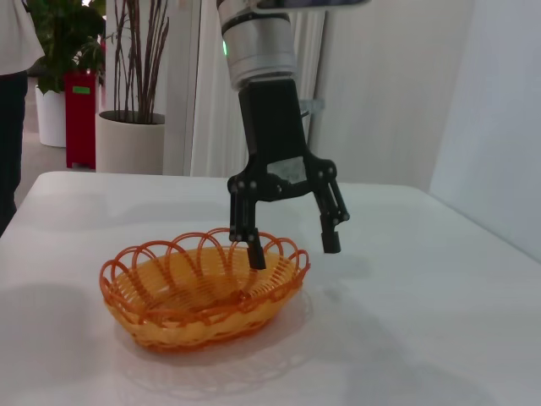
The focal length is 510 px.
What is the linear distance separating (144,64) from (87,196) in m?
1.614

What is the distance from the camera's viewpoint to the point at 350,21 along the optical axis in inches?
54.41

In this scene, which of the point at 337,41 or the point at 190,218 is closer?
the point at 190,218

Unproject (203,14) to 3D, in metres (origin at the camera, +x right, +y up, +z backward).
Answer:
(-0.219, 0.572, -1.557)

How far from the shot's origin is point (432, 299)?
1.596 feet

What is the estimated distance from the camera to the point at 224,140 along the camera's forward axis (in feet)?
5.543

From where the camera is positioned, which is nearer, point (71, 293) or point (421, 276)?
point (71, 293)

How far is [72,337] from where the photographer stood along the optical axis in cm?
36.7

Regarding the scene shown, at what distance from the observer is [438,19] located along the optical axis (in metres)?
0.935

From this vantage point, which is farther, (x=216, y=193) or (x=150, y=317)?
(x=216, y=193)

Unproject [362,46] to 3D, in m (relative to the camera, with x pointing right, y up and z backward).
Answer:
(0.216, 0.395, -1.287)

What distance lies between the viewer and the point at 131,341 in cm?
37.1

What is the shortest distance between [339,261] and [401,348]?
15.4 cm

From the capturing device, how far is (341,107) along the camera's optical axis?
1.411 meters

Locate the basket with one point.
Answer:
[203,297]

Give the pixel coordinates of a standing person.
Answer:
(13, 101)

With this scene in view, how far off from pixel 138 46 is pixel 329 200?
189.4 centimetres

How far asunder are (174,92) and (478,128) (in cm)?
127.9

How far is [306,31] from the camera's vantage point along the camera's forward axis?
5.098 ft
